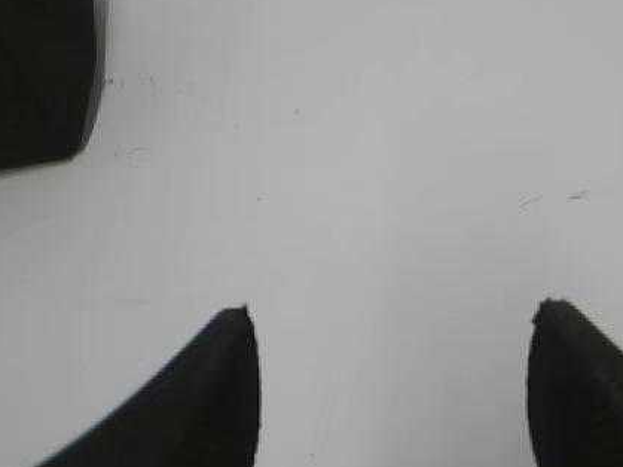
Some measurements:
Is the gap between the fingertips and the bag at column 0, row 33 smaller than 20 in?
yes
